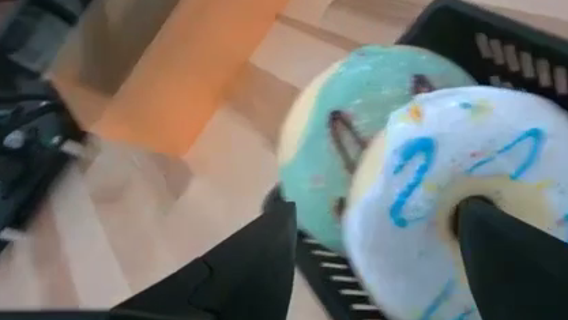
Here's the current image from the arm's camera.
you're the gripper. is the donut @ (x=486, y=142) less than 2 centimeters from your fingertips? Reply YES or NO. NO.
